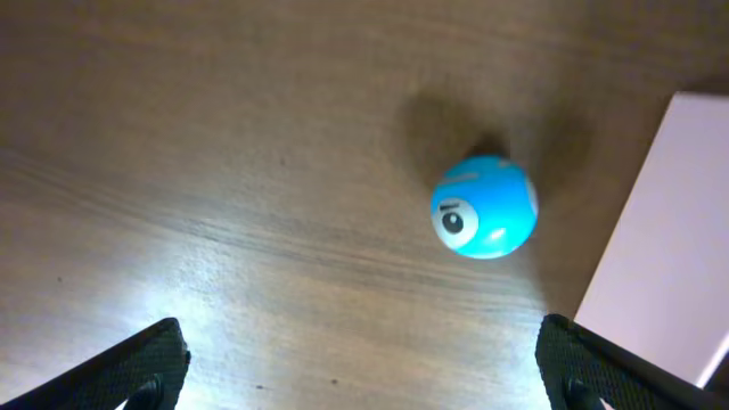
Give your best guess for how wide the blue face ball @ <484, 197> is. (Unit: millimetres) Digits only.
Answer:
56
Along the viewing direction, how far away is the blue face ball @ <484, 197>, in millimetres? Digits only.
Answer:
194
